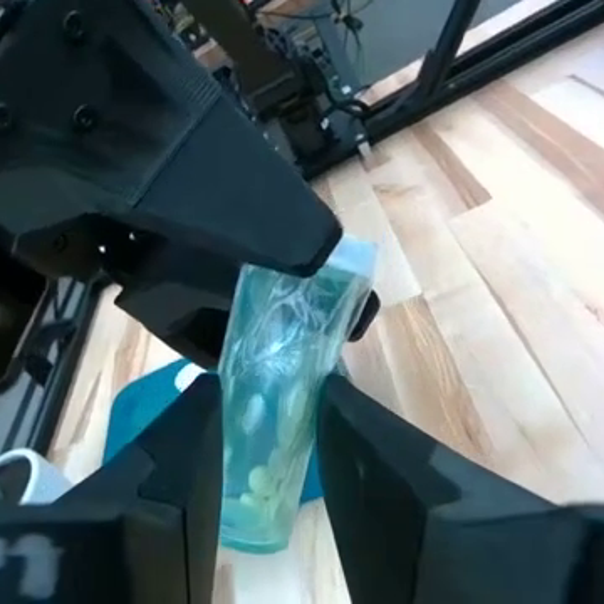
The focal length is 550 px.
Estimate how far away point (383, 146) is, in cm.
66.0
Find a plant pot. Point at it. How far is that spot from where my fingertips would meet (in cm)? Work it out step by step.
Where the fingertips would meet: at (275, 402), depth ≈ 11.0 cm
Plant pot: at (32, 484), depth ≈ 41.2 cm
Ahead = object depth - fingertip depth = 41.2 - 11.0 = 30.2 cm
Right of the fingertips ≈ -15.7 cm
Down from the fingertips ≈ 11.6 cm
Distance = √(ahead² + right² + down²) = √(30.2² + (-15.7)² + 11.6²) = 36.0 cm
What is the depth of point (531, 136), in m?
0.514
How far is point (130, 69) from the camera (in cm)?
10.7
